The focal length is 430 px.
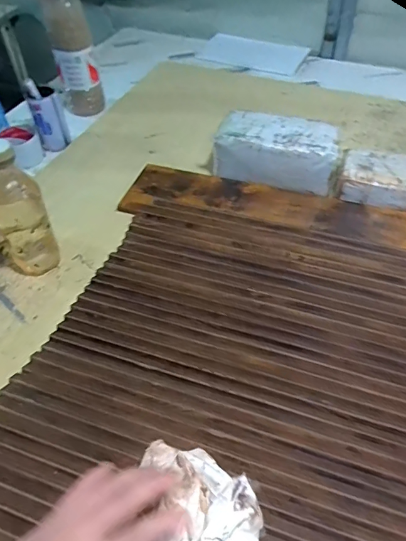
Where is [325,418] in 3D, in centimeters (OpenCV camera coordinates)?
(13.8, 16.7, 47.2)

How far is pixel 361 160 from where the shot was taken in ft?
2.494

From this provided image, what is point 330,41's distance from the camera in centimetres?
115.1

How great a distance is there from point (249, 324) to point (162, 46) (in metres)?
1.020

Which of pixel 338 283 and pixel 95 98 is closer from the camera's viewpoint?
pixel 338 283

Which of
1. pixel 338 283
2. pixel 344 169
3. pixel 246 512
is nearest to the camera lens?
pixel 246 512

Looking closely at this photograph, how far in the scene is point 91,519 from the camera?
31.8 centimetres

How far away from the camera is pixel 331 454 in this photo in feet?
1.453

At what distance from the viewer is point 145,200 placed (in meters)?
0.780

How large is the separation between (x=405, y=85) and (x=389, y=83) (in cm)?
3.9

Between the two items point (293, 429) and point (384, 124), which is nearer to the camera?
point (293, 429)

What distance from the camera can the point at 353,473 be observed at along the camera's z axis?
0.427 meters

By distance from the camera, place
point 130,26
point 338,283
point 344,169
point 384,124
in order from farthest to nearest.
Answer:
point 130,26 > point 384,124 > point 344,169 > point 338,283

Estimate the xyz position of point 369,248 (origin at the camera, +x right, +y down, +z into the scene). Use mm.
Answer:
(257, -33, 659)

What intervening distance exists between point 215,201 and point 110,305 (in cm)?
29.2

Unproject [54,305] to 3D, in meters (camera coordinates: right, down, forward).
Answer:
(-0.223, 0.053, 0.637)

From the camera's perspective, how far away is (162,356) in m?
0.533

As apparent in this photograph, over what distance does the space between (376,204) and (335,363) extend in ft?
1.109

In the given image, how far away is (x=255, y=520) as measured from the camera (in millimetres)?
368

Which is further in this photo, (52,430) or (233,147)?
(233,147)

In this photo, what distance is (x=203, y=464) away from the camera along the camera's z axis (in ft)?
1.377

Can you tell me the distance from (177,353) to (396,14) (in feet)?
3.505

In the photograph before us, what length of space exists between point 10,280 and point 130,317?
238 mm
